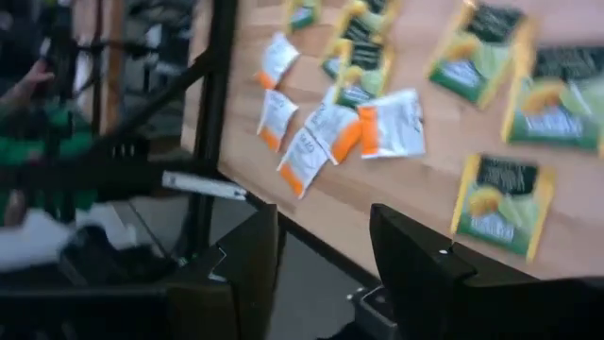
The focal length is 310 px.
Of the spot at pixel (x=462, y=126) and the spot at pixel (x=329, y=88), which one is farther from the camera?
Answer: The spot at pixel (x=329, y=88).
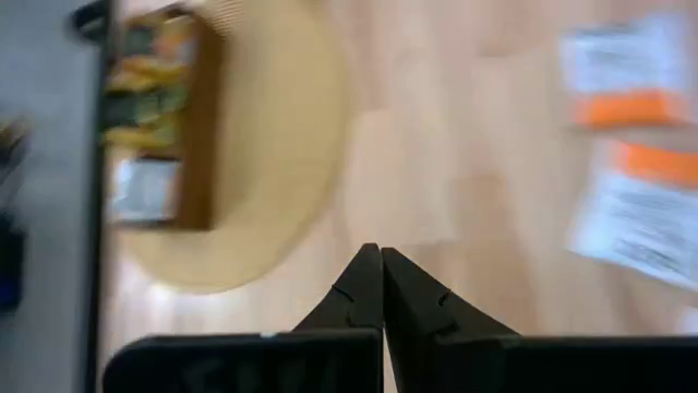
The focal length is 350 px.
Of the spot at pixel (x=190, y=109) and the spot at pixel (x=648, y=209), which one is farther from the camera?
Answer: The spot at pixel (x=190, y=109).
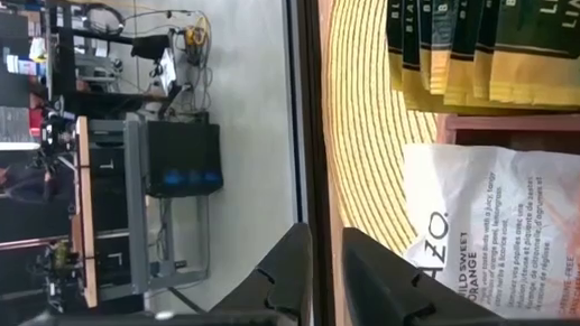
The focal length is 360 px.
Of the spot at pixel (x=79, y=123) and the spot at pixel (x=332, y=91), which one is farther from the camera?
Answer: The spot at pixel (x=79, y=123).
